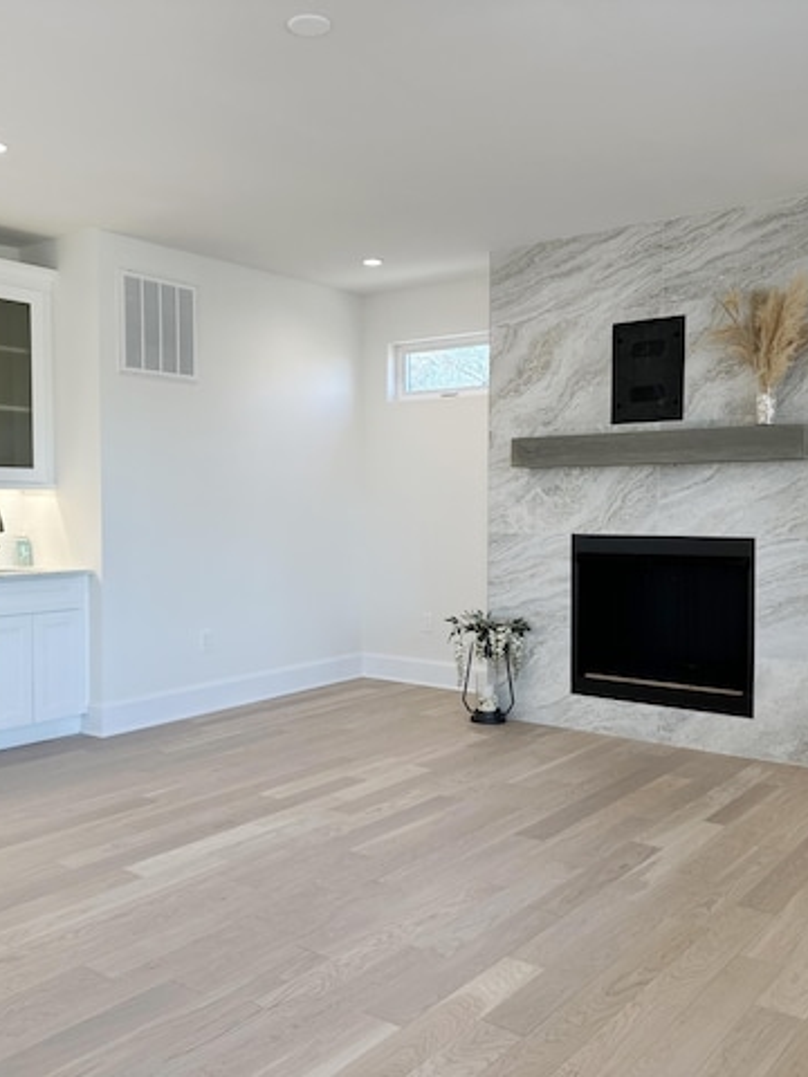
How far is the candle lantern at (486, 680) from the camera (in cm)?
549.6
